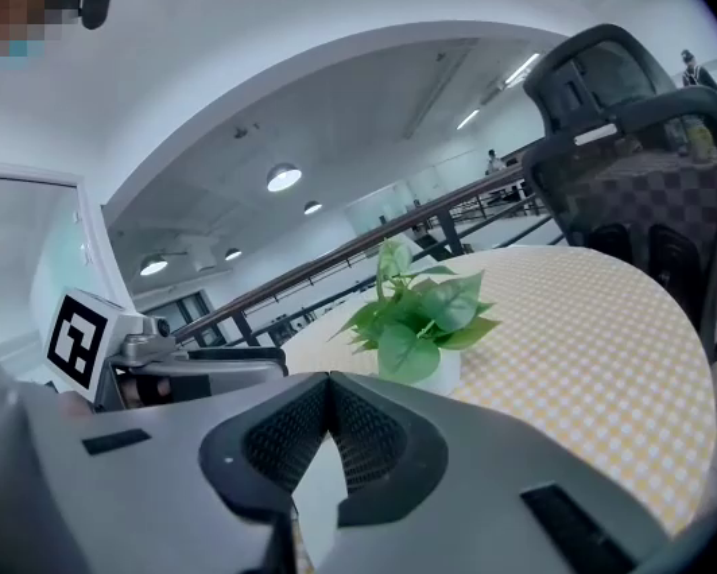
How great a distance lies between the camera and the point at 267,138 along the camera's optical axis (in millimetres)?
2590

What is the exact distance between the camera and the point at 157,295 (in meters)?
3.33

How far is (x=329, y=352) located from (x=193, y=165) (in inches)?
140.08

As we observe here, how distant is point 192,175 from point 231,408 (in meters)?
3.90

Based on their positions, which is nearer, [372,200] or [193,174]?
[193,174]

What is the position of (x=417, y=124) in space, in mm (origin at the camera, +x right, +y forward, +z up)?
(1568, 4110, 3942)

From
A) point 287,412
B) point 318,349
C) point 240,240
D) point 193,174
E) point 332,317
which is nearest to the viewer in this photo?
point 287,412

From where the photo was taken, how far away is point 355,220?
505.4cm

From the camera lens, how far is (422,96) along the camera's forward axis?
3249mm

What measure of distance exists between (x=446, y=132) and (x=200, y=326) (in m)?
6.46

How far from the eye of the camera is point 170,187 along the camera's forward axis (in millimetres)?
2223

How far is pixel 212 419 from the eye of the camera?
0.159 feet

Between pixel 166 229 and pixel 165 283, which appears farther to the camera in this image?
pixel 165 283

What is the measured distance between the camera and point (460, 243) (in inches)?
41.50

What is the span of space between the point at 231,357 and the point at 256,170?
4.16 metres

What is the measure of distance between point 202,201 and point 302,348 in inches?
161.95

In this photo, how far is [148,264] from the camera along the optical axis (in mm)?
2208

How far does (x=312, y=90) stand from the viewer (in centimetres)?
214.3

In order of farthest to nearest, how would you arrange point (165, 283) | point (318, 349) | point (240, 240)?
1. point (240, 240)
2. point (165, 283)
3. point (318, 349)

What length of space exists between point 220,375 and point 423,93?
531.6 cm

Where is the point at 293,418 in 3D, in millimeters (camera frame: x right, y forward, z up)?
(-25, 73, -55)

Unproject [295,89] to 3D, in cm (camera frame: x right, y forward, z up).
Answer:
(-77.9, 198.6, 273.5)

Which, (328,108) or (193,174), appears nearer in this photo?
(193,174)
